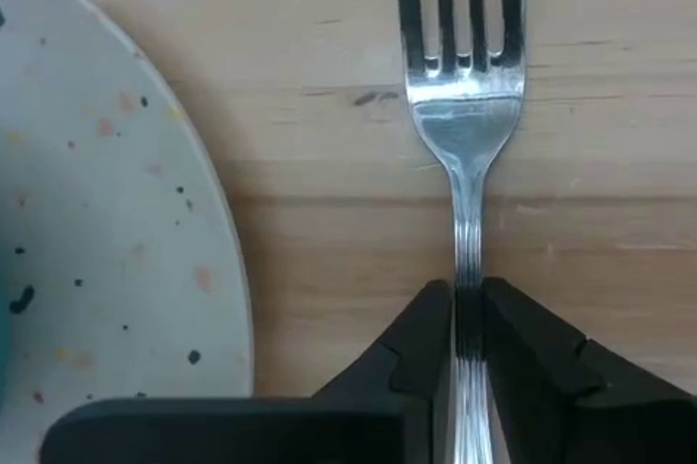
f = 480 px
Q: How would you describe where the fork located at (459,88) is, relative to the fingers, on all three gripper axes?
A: left 0.3cm, then up 4.6cm, then forward 0.6cm
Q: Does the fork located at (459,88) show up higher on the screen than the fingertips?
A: yes
